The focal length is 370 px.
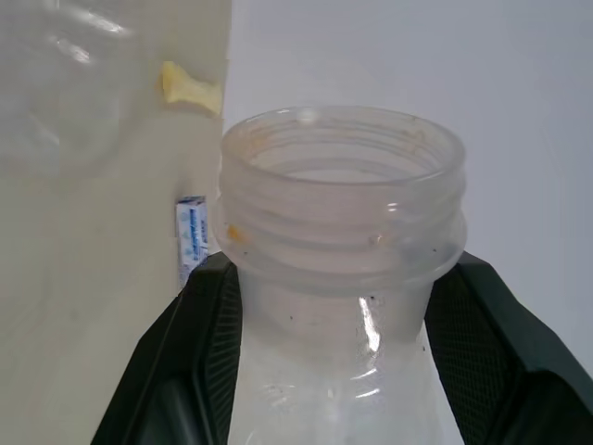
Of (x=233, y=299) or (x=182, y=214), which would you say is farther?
(x=182, y=214)

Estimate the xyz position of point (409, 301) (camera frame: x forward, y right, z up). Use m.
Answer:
(0.079, 0.026, -0.017)

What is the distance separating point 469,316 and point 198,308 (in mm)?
51

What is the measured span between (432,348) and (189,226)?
17.81 inches

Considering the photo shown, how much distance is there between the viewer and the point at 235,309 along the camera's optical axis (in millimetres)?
77

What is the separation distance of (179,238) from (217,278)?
1.489 feet

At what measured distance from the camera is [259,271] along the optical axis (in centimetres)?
7.4

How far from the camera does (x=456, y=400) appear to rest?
73mm

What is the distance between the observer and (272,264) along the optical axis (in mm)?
74

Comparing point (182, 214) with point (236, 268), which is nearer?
point (236, 268)

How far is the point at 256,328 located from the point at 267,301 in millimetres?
11

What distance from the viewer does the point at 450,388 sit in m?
0.075

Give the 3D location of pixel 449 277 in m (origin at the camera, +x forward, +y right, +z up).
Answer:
(0.075, 0.033, -0.011)

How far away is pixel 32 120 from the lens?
237 mm

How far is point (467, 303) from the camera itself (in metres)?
0.069

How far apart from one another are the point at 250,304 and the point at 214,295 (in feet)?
0.043

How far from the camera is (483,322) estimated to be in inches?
2.53

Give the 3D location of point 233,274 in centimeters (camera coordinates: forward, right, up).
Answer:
(7.6, -1.2, -1.1)

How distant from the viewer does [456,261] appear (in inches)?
2.98
